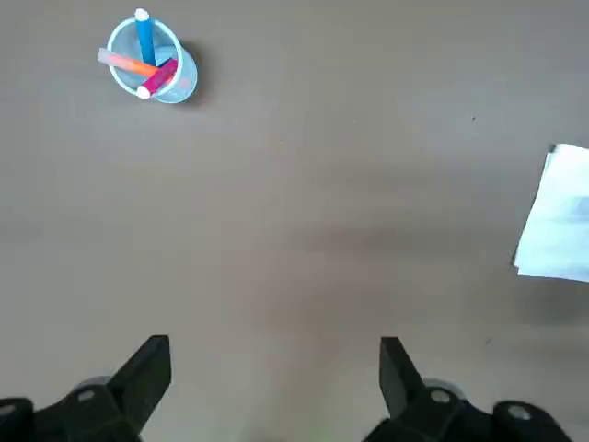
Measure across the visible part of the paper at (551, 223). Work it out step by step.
Physical size ≈ 21.3 cm
Endpoints: (551, 153), (551, 276)
Size in pixels = 276 - 153 = 123 px
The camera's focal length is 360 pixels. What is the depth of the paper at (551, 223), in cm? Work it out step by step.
Depth = focal length × physical size / size in pixels = 360 × 21.3 / 123 = 62.3 cm
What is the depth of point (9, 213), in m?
0.563
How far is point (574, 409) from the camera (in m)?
0.683
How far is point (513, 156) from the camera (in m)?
0.568
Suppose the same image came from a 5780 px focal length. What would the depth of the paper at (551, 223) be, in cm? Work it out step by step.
Depth = focal length × physical size / size in pixels = 5780 × 21.3 / 123 = 1000.9 cm
